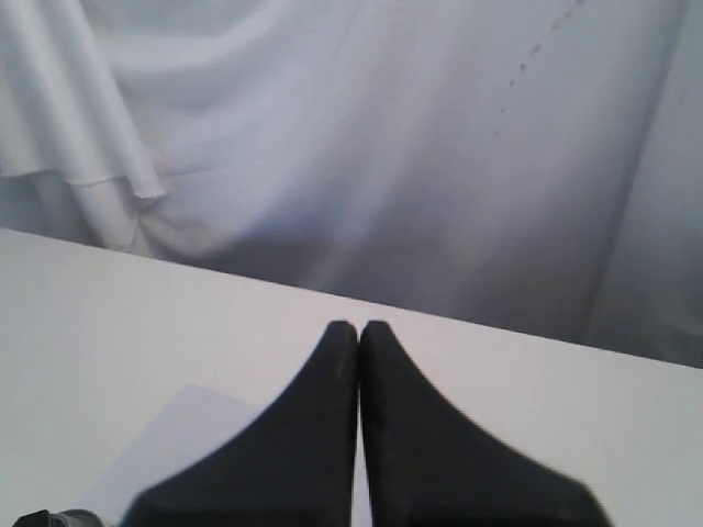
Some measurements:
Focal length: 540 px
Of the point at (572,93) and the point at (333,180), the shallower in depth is the point at (572,93).
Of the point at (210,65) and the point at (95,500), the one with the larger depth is the point at (210,65).
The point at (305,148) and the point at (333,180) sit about 69 millimetres from each other.
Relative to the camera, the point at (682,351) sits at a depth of 734 millimetres.
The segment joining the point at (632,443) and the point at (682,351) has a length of 319 millimetres.
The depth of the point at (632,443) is 484 millimetres.
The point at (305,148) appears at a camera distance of 812 millimetres.
